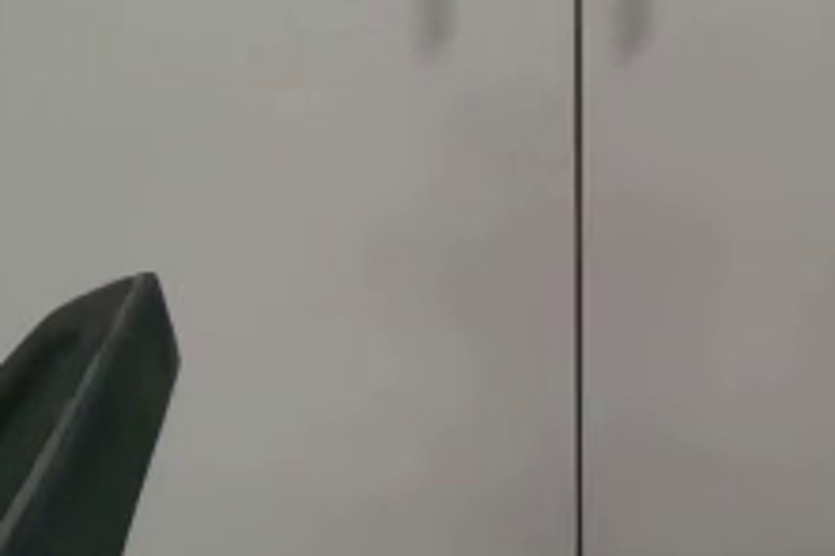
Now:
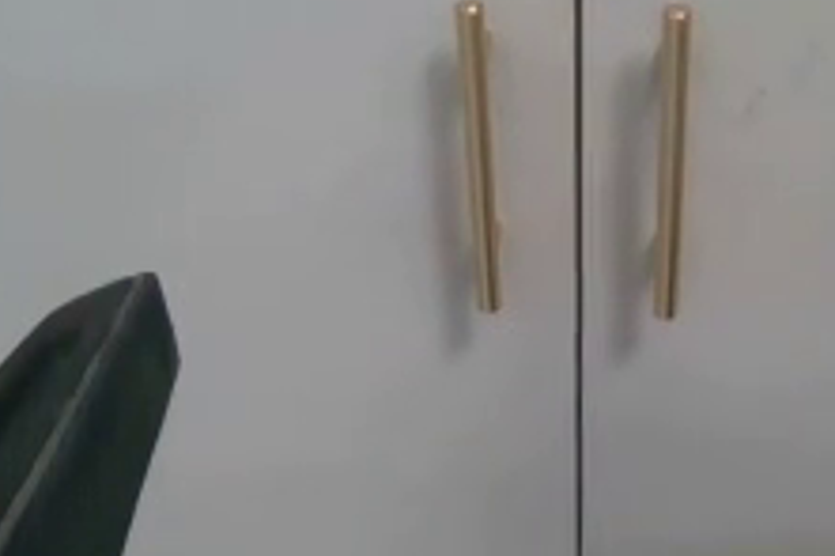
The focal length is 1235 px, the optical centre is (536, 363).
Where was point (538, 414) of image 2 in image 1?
[530, 134]
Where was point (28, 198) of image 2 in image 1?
out of view
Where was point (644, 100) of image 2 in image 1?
out of view
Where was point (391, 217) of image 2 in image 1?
out of view
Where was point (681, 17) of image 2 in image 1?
out of view
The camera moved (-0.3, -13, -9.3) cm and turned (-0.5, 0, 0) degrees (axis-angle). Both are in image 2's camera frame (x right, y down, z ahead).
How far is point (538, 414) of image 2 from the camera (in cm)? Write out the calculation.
Same point in image 1: (530, 134)
Lens distortion: small
Corrected for the turn = (530, 134) rotated by (0.5, 0, 0) degrees = (530, 123)
Parallax in y = 123 - 414 = -291 px
Pixels from centre = 123 - 363 = -240 px
Depth = (focal length · move down - pixels from centre · move ahead) / parallax = (1235 · (-13) - (-240) · (-9.3)) / (-291) = (-16055 - 2232) / (-291) = -18287 / (-291) = 62.8 cm
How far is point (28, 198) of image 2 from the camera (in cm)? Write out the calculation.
Same point in image 1: out of view, so can't triangulate
Depth ≈ 56.8 cm
